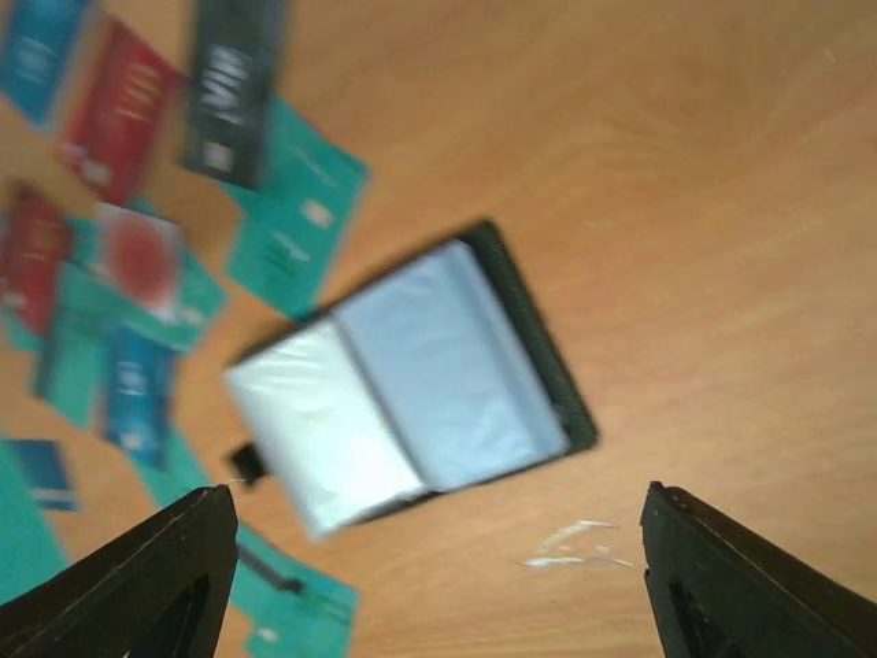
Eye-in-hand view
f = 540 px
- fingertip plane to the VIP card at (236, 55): 20cm
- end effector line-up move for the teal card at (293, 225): 7cm to the left and 1cm up
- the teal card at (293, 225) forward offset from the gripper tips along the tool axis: 17cm
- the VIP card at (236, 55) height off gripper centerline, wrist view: 8cm up
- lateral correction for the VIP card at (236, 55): 9cm to the left
